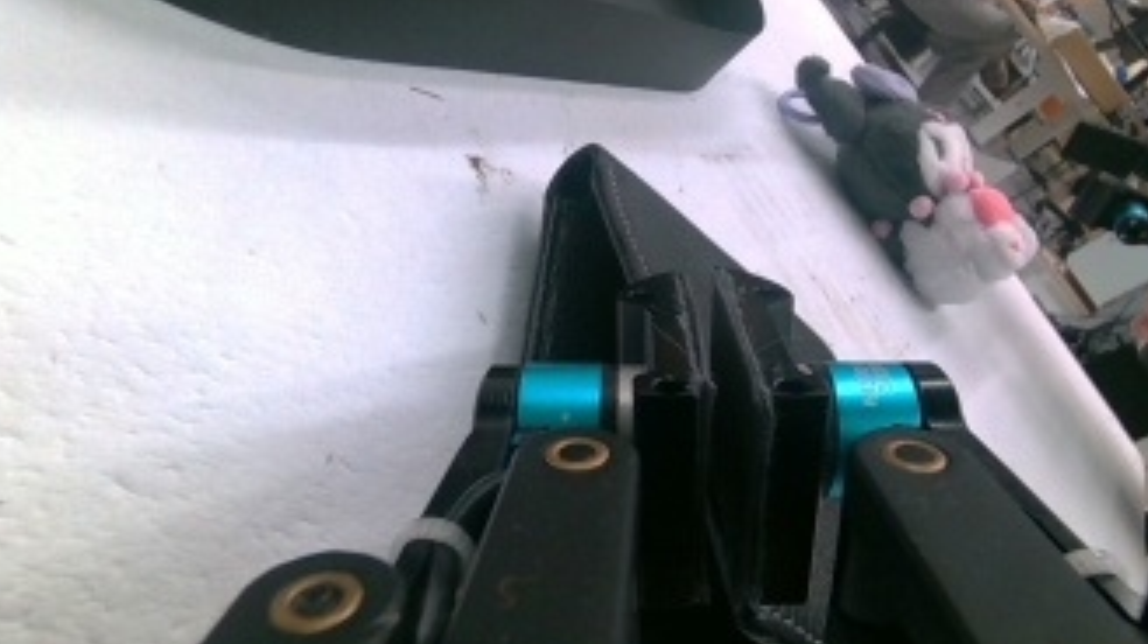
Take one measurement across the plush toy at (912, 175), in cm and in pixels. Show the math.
Physical size ~ 10.9 cm
Opposite edges: (849, 84), (988, 282)
Size in the image = sqrt((988 - 849)**2 + (282 - 84)**2) = 242 px
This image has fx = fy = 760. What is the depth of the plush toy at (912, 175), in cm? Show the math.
Depth = focal length * physical size / size in the image = 760 * 10.9 / 242 = 34.2 cm
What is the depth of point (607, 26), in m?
0.214
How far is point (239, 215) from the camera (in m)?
0.126
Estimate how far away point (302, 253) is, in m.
0.130
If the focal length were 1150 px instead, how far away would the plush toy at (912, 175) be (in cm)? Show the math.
Depth = focal length * physical size / size in the image = 1150 * 10.9 / 242 = 51.8 cm
